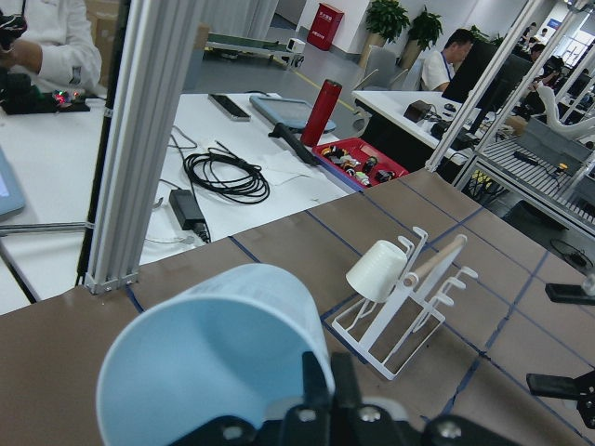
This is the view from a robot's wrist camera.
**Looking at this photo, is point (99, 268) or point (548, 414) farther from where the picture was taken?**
Point (548, 414), it's more distant.

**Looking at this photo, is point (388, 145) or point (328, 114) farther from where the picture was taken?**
Point (388, 145), it's more distant.

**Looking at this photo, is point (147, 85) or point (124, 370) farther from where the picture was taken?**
Point (147, 85), it's more distant.

